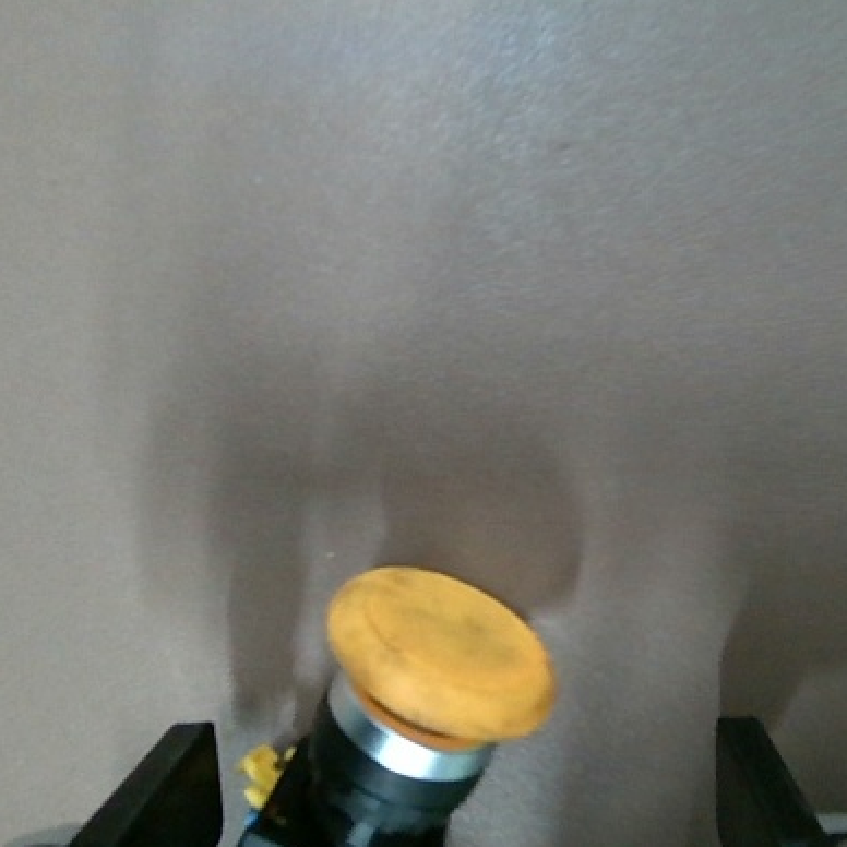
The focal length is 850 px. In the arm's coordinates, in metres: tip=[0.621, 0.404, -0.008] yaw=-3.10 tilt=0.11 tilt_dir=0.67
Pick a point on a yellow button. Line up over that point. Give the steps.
Yellow button: at (439, 660)
Where the gripper would land: (469, 734)
Offset right in the image ≈ 0.001 m
Offset up in the image ≈ 0.032 m
Image right, in the arm's axes = (cos(yaw), sin(yaw)) = (cos(-3.10), sin(-3.10)) = (-0.999, -0.042)
Image up, in the arm's axes = (-sin(yaw), cos(yaw)) = (0.042, -0.999)
Move = offset right · image right + offset up · image up = 0.001 · (-0.999, -0.042) + 0.032 · (0.042, -0.999) = (0.000, -0.032) m
New position = tip + move = (0.621, 0.404) + (0.000, -0.032) = (0.621, 0.372) m
Distance to move = √(0.000² + (-0.032)²) = 0.032 m
Already lined up (within 0.02 m)? 0.032 ≥ 0.02, so no
